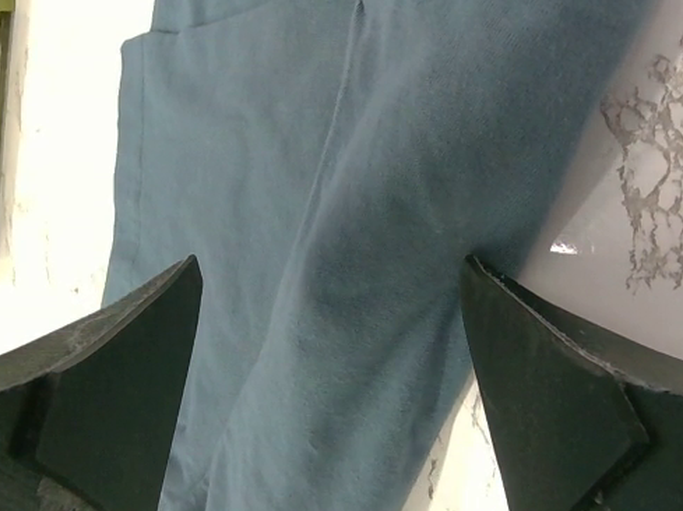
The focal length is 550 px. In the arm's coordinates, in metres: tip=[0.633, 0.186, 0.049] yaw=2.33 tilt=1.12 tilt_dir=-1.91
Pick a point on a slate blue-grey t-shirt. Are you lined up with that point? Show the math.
Slate blue-grey t-shirt: pixel (359, 94)
Where the gripper would land if it went straight down: (331, 272)
Offset right in the picture ≈ -0.003 m
Offset up in the picture ≈ 0.052 m
Picture right, in the arm's axes = (cos(yaw), sin(yaw)) = (cos(2.33), sin(2.33)) = (-0.688, 0.725)
Picture up, in the arm's axes = (-sin(yaw), cos(yaw)) = (-0.725, -0.688)
Move = offset right × picture right + offset up × picture up = -0.003 × (-0.688, 0.725) + 0.052 × (-0.725, -0.688) = (-0.036, -0.038) m
New position = tip + move = (0.633, 0.186) + (-0.036, -0.038) = (0.597, 0.148) m
Length of the move = √((-0.036)² + (-0.038)²) = 0.052 m
Lined up (within 0.02 m)? 0.052 ≥ 0.02, so no
